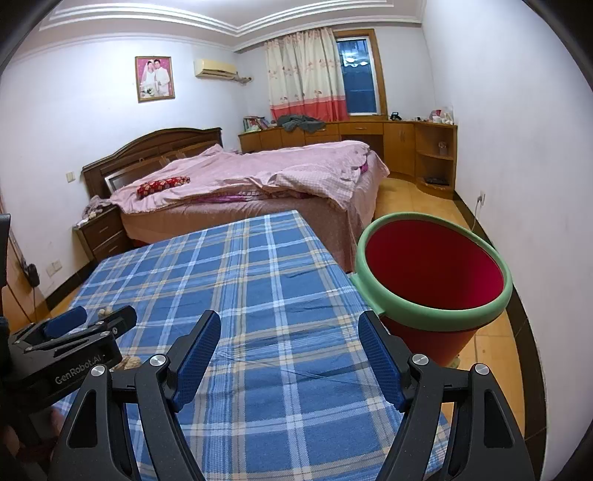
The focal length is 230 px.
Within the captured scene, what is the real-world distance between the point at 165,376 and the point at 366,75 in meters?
3.845

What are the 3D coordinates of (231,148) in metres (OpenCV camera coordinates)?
(-0.968, -1.680, 3.319)

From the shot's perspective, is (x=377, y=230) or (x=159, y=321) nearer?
(x=159, y=321)

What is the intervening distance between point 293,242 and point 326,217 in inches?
20.23

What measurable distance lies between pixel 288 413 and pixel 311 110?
373.2 centimetres

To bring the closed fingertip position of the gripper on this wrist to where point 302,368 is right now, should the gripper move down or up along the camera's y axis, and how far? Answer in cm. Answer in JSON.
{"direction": "down", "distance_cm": 7.1}

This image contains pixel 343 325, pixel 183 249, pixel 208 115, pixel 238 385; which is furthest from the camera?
pixel 208 115

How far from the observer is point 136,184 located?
67.84 inches

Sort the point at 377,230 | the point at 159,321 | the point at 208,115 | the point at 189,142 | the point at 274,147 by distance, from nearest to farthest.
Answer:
1. the point at 159,321
2. the point at 377,230
3. the point at 189,142
4. the point at 208,115
5. the point at 274,147

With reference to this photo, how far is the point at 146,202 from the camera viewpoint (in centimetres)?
144.2

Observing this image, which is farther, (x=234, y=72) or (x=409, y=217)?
(x=234, y=72)

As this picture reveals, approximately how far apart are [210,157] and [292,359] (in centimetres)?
270.8

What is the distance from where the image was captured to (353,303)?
0.844ft

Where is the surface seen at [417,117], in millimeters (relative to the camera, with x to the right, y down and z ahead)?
(1808, -1958, 2509)

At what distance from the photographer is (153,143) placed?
79.29 inches

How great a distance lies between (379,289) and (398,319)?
4.2 centimetres

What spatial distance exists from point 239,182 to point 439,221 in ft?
3.141

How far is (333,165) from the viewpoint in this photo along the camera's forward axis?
111.7 centimetres

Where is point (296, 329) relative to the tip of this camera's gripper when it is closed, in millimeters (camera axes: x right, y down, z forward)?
(4, 45, 108)

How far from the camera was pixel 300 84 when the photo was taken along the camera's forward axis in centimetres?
288.3

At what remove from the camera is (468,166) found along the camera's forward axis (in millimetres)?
1427

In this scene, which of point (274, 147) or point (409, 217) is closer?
point (409, 217)

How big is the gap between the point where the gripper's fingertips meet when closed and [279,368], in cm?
10.1

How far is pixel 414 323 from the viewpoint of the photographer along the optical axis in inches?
8.34

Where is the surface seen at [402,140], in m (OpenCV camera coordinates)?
(1.387, -1.420, 2.378)

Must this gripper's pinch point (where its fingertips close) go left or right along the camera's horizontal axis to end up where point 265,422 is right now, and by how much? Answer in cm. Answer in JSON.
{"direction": "left", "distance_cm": 2.2}

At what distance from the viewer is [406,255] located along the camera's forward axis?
0.392 meters
